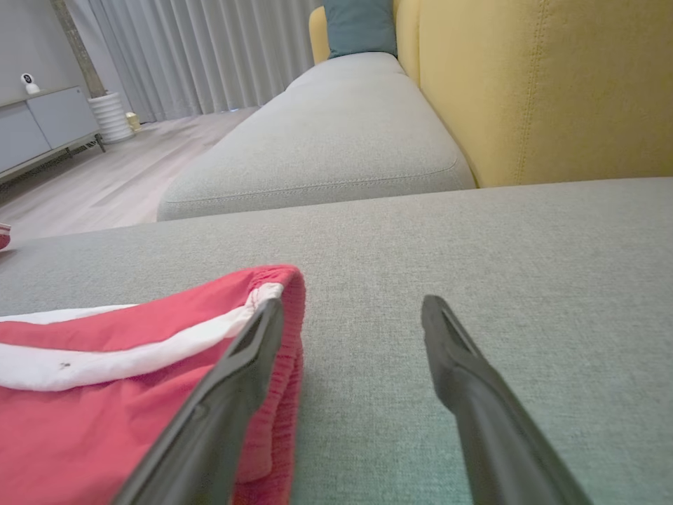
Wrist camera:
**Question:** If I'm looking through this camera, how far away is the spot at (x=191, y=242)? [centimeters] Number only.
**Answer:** 34.8

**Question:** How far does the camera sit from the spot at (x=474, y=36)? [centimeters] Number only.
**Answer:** 58.4

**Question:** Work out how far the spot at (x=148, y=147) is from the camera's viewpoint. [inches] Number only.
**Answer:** 106.3

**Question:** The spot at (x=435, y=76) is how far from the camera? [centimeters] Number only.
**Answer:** 96.3

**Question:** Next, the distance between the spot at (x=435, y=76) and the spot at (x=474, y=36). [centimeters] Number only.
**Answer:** 40.0

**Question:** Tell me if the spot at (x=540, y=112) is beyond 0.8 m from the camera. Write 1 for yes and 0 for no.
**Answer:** 0

